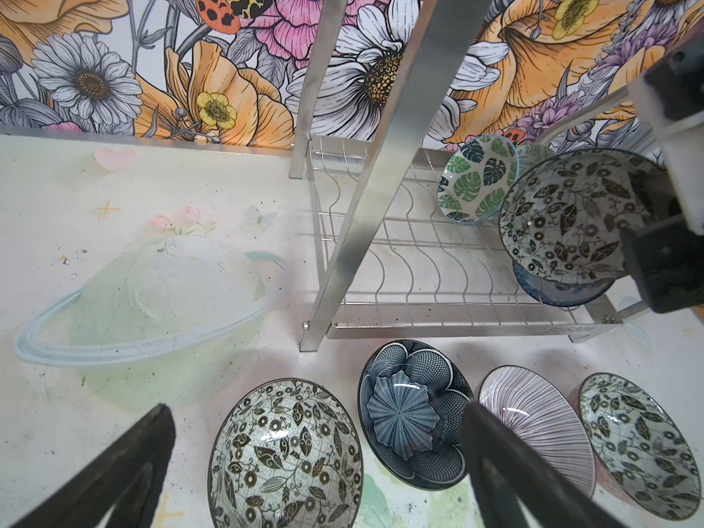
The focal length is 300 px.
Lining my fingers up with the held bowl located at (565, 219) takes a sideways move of 25.2 cm to the right.
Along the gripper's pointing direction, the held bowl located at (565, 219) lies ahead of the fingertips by 21.7 cm.
